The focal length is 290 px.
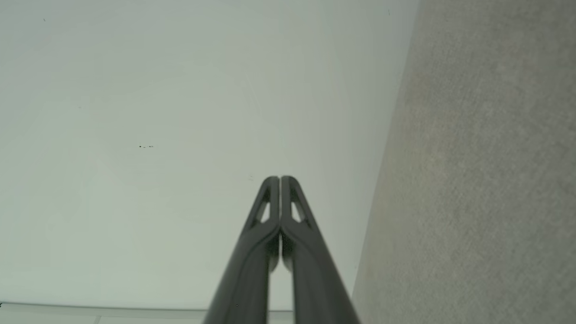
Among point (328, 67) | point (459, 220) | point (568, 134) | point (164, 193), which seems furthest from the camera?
point (164, 193)

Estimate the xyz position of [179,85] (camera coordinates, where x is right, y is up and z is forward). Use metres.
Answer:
(-0.220, 0.156, 0.580)

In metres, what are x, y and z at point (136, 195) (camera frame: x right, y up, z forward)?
(-0.374, -0.084, 0.694)

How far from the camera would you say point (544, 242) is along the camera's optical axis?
0.146 meters

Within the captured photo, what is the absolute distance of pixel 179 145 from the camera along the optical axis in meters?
0.641

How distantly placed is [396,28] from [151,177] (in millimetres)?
609

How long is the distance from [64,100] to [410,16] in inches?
27.72

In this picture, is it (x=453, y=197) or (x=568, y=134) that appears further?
(x=453, y=197)

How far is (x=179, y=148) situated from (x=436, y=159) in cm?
54.3

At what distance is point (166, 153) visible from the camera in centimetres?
64.9

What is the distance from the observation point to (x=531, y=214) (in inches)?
6.05

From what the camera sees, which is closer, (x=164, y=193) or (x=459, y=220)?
(x=459, y=220)

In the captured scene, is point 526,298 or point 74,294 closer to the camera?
point 526,298

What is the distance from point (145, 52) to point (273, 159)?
0.338 meters

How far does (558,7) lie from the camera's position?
14.1 cm

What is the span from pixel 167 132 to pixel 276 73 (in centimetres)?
27.1

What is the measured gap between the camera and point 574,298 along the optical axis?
0.130 metres

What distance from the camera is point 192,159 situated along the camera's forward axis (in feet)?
2.160

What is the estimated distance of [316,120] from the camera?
62.4 cm

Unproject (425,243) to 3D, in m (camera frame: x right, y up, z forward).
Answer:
(0.125, -0.074, 0.263)

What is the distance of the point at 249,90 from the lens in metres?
0.589

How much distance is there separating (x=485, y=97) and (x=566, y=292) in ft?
0.391

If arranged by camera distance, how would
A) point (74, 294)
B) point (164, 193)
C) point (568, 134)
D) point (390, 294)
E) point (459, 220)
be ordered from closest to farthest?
point (568, 134), point (459, 220), point (390, 294), point (164, 193), point (74, 294)
